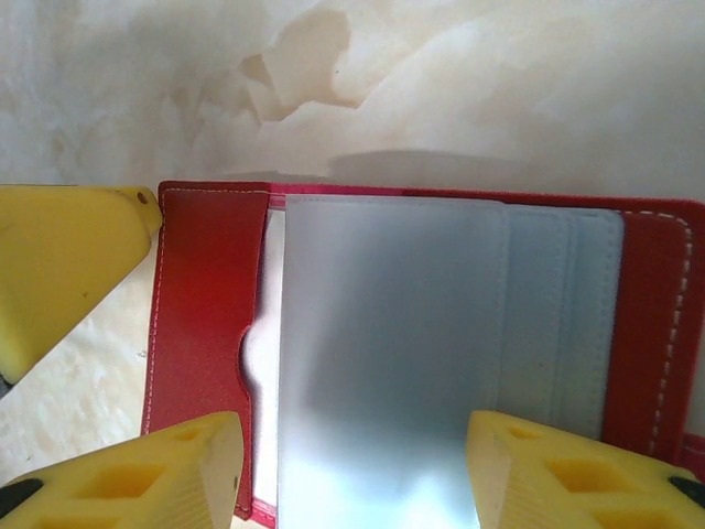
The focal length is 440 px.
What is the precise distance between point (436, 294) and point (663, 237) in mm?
41

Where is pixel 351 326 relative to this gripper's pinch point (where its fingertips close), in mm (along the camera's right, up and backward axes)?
(-1, 23, -3)

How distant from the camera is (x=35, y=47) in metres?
0.21

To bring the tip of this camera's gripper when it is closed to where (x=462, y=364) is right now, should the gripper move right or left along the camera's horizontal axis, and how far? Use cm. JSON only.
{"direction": "right", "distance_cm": 2.2}

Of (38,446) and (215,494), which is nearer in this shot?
(215,494)

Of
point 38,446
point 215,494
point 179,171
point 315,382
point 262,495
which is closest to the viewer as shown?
point 215,494

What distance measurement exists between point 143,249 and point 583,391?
0.314ft

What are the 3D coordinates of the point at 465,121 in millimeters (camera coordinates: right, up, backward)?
(25, 32, -95)

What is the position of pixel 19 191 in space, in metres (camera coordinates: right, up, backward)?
(-0.058, 0.014, -0.075)

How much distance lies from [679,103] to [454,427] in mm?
73

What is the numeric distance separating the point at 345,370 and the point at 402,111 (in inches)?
2.44

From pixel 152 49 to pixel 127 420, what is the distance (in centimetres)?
15.3

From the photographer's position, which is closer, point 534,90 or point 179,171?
point 534,90

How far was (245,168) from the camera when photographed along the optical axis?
0.13 metres

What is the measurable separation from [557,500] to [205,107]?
14.2 centimetres

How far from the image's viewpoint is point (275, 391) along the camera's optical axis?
0.13 m

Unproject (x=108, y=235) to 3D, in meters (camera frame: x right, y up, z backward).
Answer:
(-0.051, 0.007, -0.089)

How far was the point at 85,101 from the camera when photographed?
0.608 feet

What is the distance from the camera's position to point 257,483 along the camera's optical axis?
5.21 inches

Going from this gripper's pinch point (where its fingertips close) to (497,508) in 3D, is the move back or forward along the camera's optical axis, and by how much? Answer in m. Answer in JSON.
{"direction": "back", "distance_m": 0.017}

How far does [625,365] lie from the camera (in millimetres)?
78

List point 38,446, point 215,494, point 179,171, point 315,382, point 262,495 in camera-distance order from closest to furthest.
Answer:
point 215,494
point 315,382
point 262,495
point 179,171
point 38,446

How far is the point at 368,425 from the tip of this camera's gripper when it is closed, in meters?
0.005

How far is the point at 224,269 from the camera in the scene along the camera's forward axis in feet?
0.44

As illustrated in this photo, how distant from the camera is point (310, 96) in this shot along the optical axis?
4.63 inches

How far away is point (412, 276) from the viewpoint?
89 millimetres

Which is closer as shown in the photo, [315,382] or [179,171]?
[315,382]
